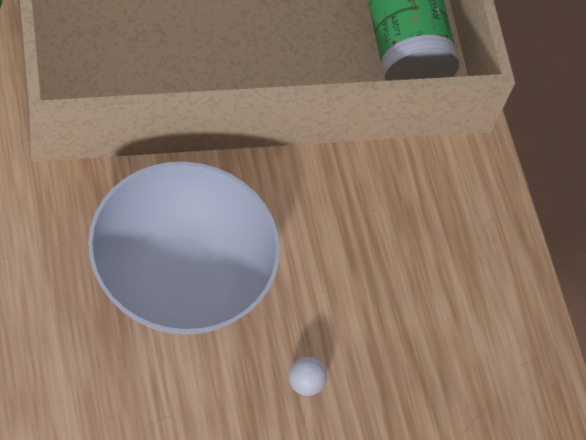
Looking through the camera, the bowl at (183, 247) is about 112.4 cm away.
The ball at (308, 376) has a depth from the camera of 106.3 cm.
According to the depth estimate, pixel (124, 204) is 110.5 cm from the camera.
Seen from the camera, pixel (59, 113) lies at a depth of 108.9 cm.
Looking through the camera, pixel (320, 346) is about 110.6 cm away.
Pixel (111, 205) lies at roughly 109.3 cm from the camera.
